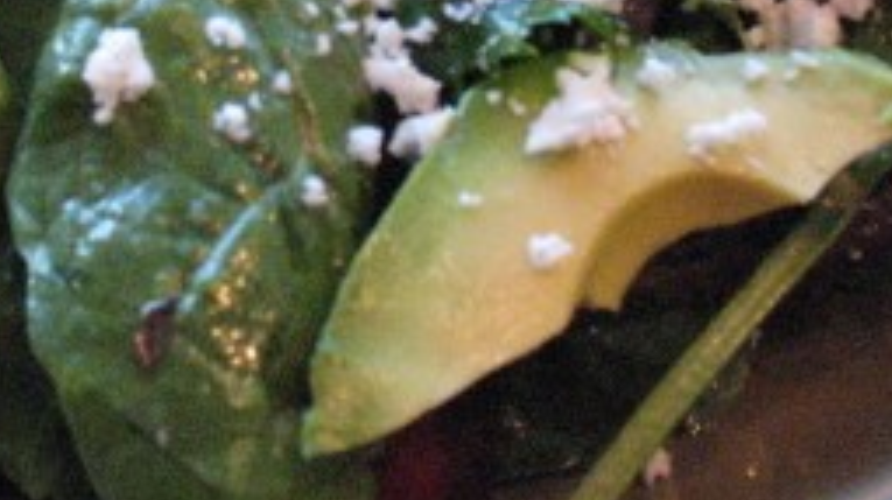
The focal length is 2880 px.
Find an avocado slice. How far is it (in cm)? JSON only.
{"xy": [575, 208], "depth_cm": 25.4}
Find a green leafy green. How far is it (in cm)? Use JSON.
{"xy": [190, 236], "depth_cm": 25.6}
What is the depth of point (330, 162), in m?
0.26
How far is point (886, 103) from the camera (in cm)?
26.0
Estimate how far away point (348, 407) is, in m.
0.25
